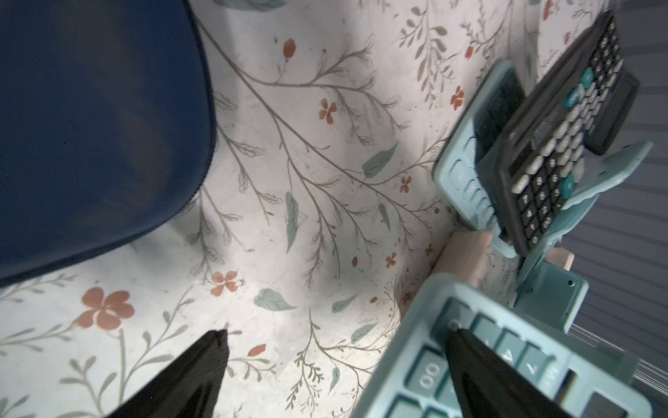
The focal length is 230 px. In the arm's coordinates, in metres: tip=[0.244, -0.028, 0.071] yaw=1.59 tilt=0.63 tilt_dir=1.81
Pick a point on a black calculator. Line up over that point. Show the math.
Black calculator: pixel (569, 118)
Spot straight below the gripper: (277, 270)
Gap right in the picture ≈ 0.245 m
Gap up in the picture ≈ 0.079 m
Picture right, in the arm's axes = (cos(yaw), sin(yaw)) = (cos(1.59), sin(1.59)) = (-0.019, 1.000)
Picture up, in the arm's axes = (-sin(yaw), cos(yaw)) = (-1.000, -0.019)
Move = gap right × picture right + gap up × picture up = 0.245 × (-0.019, 1.000) + 0.079 × (-1.000, -0.019) = (-0.084, 0.243) m
Target = tip + move = (0.244, -0.028) + (-0.084, 0.243) = (0.160, 0.215) m
Distance to move = √((-0.084)² + 0.243²) = 0.257 m
Already lined up (within 0.02 m)? 0.257 ≥ 0.02, so no
